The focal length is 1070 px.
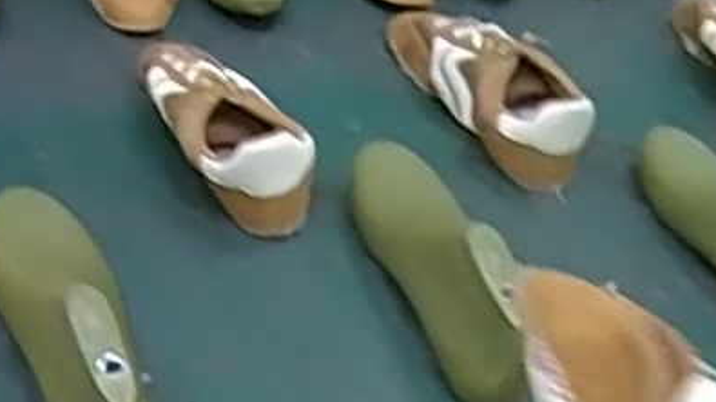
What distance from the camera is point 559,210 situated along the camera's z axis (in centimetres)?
92.0

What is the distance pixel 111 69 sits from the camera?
93.5 centimetres

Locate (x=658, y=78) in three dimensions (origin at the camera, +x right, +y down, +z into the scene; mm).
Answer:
(294, -119, 1131)

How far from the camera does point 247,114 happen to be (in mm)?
841

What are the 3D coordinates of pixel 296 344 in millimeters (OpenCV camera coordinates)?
(-44, 102, 754)

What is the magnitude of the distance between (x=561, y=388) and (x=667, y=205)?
0.62 meters

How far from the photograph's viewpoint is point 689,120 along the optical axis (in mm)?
1082

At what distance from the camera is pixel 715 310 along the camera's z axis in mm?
848

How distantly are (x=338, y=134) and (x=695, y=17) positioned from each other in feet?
1.38

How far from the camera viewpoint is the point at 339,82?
101.1 centimetres

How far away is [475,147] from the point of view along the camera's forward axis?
96.3 centimetres

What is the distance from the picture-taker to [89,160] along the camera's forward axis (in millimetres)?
841

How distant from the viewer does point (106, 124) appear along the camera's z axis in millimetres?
874

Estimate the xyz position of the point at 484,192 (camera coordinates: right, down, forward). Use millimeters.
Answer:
(104, -6, 924)
